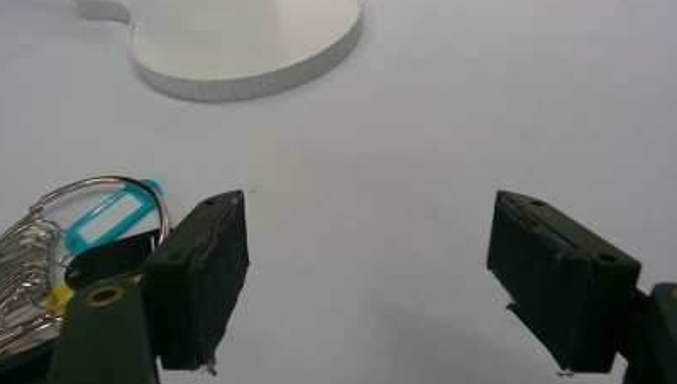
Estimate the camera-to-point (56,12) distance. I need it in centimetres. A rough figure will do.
The camera is 31 cm from point (56,12).
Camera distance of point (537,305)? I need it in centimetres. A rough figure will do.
Approximately 8 cm.
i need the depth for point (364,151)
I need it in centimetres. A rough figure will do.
19 cm, roughly.
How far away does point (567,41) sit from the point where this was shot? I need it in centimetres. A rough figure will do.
Estimated at 24 cm.
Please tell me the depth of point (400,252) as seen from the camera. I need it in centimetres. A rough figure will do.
16 cm or so.
